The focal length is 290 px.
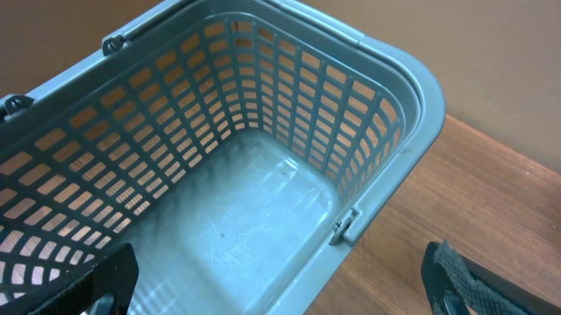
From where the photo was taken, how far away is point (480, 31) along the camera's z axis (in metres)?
0.439

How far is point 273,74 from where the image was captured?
0.387 m

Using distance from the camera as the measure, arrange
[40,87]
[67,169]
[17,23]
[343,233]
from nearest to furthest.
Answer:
1. [343,233]
2. [40,87]
3. [67,169]
4. [17,23]

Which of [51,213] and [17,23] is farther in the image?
[17,23]

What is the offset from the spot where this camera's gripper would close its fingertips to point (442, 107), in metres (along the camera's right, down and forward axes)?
(0.128, -0.074, 0.128)

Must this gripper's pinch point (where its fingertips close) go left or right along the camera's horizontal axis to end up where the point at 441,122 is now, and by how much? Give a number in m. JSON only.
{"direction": "right", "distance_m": 0.124}

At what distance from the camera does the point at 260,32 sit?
361 mm

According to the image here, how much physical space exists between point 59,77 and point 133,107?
0.081 m

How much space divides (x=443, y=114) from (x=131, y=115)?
1.078 ft

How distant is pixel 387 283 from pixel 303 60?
33.9cm

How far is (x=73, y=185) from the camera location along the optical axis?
14.68 inches

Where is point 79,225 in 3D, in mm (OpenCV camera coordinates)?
(-271, 90, 378)

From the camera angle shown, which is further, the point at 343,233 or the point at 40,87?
the point at 40,87

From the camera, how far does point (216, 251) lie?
0.427 m

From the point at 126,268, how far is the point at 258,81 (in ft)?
1.193

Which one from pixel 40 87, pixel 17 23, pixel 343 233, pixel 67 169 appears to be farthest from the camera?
pixel 17 23

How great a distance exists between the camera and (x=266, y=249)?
0.429 m

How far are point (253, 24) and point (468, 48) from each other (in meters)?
0.366

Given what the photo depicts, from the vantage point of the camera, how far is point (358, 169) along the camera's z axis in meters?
0.371

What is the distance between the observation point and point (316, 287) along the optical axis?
172mm

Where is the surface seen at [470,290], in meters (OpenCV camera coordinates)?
(0.049, 0.034, 0.072)

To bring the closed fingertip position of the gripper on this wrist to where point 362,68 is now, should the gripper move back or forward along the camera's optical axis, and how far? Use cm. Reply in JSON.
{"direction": "forward", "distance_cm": 18.3}

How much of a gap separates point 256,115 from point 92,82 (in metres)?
0.257

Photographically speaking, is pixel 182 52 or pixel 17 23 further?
pixel 17 23

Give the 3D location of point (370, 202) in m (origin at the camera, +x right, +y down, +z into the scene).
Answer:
(0.059, 0.029, 0.188)

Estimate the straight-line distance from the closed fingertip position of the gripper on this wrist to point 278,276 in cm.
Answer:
34.5

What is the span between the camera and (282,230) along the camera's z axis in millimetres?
442
